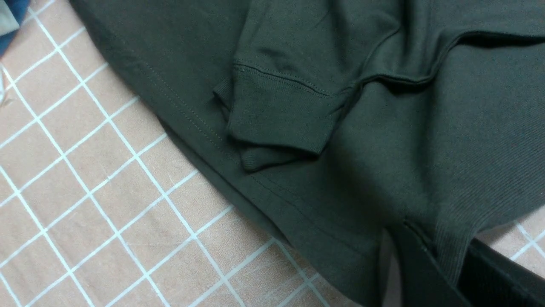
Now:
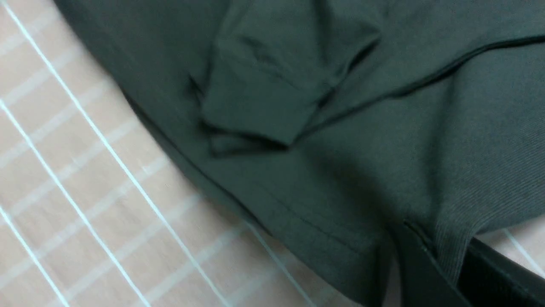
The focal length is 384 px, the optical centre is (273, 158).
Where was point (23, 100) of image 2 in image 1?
[56, 115]
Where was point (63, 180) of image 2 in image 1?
[95, 193]
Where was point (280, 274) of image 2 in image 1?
[309, 292]
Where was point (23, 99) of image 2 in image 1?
[56, 113]
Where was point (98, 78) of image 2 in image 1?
[129, 93]
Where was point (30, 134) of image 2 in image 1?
[64, 148]
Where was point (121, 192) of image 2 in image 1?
[151, 206]
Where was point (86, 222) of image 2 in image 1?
[118, 236]
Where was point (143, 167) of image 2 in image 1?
[173, 182]
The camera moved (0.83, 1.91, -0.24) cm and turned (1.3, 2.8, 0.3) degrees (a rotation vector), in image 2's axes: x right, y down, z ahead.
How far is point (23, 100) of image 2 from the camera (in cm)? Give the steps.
Same point in image 1: (56, 115)
Lens distortion: small
Corrected for the turn = (56, 115) rotated by (-1.3, -2.8, -0.3) degrees = (31, 124)
Shift in y = 124 - 100 = 24 px
Pixels from centre = 124 - 158 = -34 px
Depth = (focal length * move down - pixels from centre * move ahead) / shift = (384 * 1.91 - (-34) * (-0.24)) / 24 = (733.44 - 8.16) / 24 = 725.28 / 24 = 30.2 cm
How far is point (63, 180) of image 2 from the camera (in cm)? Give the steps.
Same point in image 1: (95, 193)
Lens distortion: small
Corrected for the turn = (95, 193) rotated by (-1.3, -2.8, -0.3) degrees = (71, 204)
Shift in y = 204 - 180 = 24 px
Pixels from centre = 204 - 158 = 46 px
Depth = (focal length * move down - pixels from centre * move ahead) / shift = (384 * 1.91 - 46 * (-0.24)) / 24 = (733.44 - (-11.04)) / 24 = 744.48 / 24 = 31.0 cm
